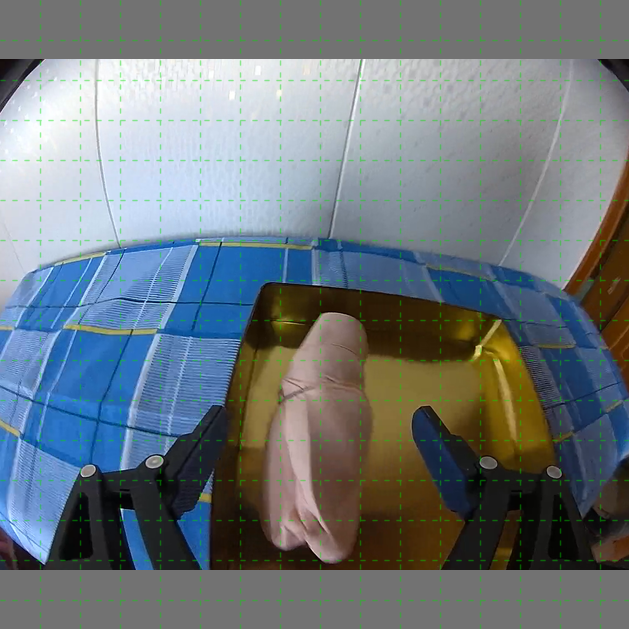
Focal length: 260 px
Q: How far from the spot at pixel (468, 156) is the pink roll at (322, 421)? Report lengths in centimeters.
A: About 46.1 cm
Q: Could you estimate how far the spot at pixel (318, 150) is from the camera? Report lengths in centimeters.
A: About 33.4 cm
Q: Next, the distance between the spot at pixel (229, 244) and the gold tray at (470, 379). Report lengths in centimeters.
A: About 36.1 cm
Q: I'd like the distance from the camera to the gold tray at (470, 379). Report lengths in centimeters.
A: About 24.7 cm
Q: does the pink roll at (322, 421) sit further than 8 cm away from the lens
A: Yes
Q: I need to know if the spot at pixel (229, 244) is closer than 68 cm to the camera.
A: Yes
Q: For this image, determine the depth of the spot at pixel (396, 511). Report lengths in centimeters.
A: About 15.2 cm
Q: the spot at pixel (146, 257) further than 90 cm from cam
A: No
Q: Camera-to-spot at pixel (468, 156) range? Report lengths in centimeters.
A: About 32.6 cm
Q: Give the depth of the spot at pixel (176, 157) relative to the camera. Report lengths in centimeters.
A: About 30.9 cm
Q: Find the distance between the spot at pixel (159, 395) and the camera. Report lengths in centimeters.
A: About 20.2 cm
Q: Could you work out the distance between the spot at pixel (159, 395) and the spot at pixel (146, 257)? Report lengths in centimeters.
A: About 25.5 cm
